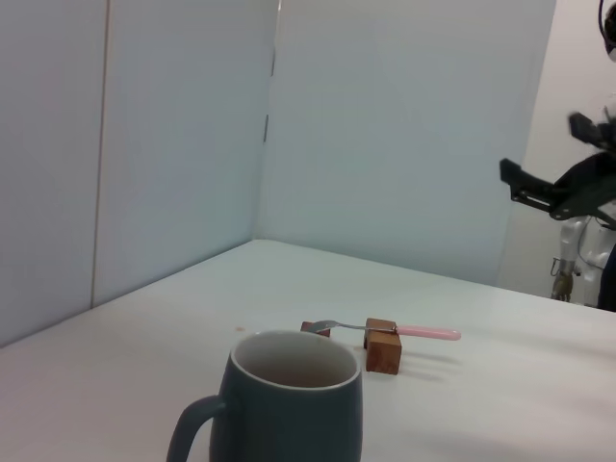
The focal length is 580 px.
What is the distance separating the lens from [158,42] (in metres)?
0.63

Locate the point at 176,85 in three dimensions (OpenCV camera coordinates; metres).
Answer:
(-0.144, -0.172, 0.682)

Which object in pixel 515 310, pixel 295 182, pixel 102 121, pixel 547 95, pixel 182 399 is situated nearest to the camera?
pixel 182 399

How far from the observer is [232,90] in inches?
32.06

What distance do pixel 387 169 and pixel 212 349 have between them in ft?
1.53

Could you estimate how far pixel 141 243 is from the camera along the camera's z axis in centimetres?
67.2

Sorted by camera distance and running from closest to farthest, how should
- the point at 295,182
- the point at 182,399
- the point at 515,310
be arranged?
the point at 182,399, the point at 515,310, the point at 295,182

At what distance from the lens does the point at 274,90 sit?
3.082 feet

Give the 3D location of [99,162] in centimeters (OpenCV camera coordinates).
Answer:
(-19.8, -7.0, 57.8)

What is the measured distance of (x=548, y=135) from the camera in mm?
2457

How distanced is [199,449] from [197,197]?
1.412ft

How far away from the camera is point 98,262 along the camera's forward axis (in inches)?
23.84

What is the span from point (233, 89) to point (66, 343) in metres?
0.43

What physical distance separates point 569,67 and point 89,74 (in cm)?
231.1

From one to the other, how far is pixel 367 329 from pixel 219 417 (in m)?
0.26

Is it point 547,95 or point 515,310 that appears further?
point 547,95

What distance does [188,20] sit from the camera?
2.230 ft

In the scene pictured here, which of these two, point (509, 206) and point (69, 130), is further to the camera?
point (509, 206)

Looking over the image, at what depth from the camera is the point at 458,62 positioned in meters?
0.85

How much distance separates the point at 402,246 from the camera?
3.013ft

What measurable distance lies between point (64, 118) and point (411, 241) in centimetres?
55.7

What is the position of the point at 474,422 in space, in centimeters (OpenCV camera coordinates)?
(13.9, 15.1, 47.4)

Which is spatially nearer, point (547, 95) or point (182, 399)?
point (182, 399)
